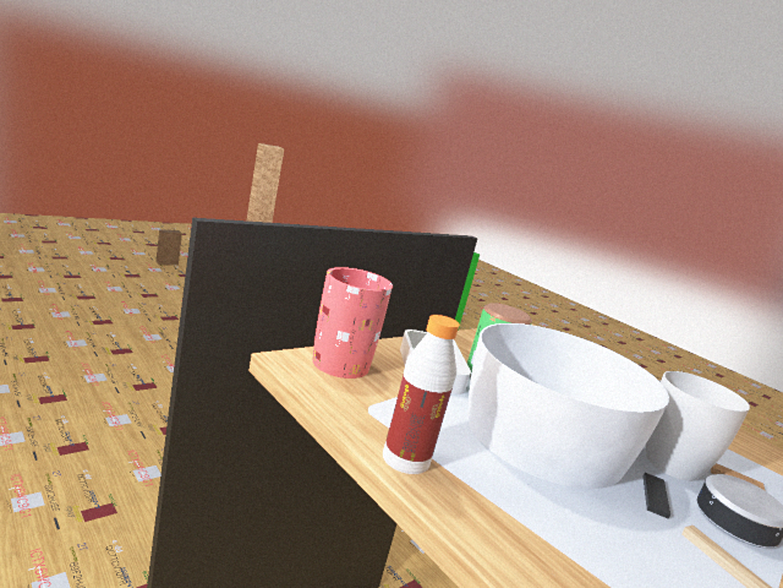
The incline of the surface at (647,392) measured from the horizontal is 86°.
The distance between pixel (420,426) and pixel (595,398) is 335 mm.
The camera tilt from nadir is 73°.
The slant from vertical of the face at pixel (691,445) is 7°.
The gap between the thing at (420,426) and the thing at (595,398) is 74 mm.
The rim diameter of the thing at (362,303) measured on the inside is 81 mm.
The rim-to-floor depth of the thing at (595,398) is 106 mm.
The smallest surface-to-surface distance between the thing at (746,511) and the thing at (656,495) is 35 mm.
